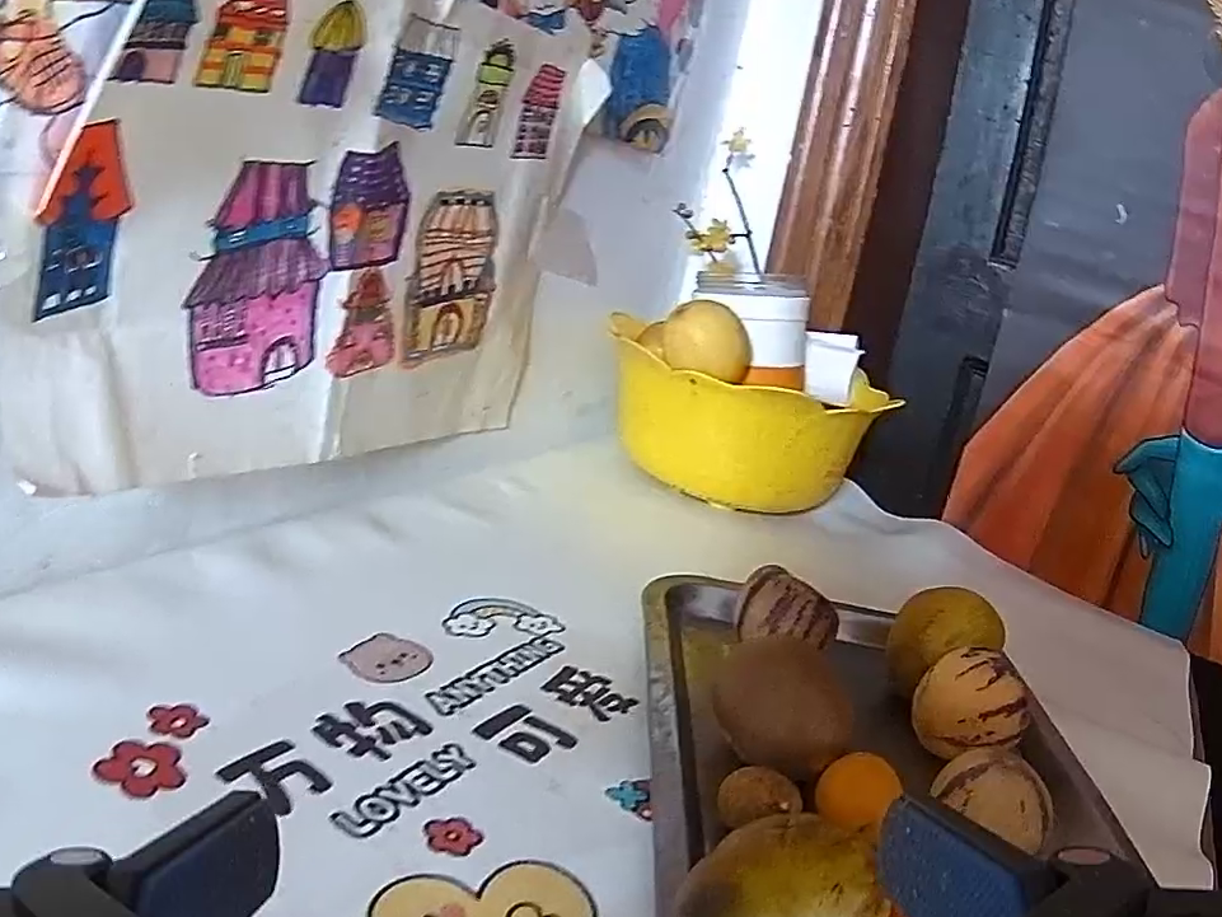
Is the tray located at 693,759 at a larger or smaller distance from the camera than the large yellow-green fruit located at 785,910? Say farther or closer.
Farther.
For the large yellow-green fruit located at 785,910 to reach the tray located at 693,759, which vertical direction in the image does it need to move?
Up.
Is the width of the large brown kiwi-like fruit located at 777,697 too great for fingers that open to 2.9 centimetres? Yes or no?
Yes.
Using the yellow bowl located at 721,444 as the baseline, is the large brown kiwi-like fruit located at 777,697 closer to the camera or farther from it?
Closer.
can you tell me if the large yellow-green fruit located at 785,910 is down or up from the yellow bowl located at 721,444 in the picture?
Down.
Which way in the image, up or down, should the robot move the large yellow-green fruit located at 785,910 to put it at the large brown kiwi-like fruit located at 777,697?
Up.
